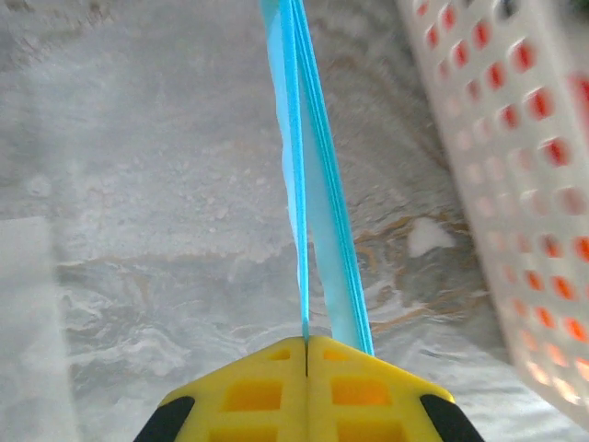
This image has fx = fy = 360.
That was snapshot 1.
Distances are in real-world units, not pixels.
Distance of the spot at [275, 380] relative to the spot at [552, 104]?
9.7 cm
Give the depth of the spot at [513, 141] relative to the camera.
11.6 cm
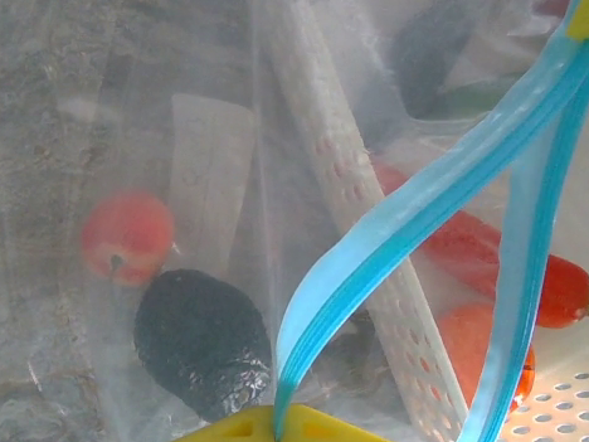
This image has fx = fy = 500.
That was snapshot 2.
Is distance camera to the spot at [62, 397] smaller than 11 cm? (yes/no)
no
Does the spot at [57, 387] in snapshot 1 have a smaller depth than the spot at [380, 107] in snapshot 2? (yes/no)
yes
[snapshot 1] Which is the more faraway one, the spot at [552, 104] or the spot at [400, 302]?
the spot at [400, 302]
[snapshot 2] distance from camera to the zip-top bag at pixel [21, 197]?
24.5 cm
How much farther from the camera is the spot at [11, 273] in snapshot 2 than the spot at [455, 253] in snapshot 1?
6.9 cm
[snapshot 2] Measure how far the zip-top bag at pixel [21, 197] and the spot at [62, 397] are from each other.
10.4 cm
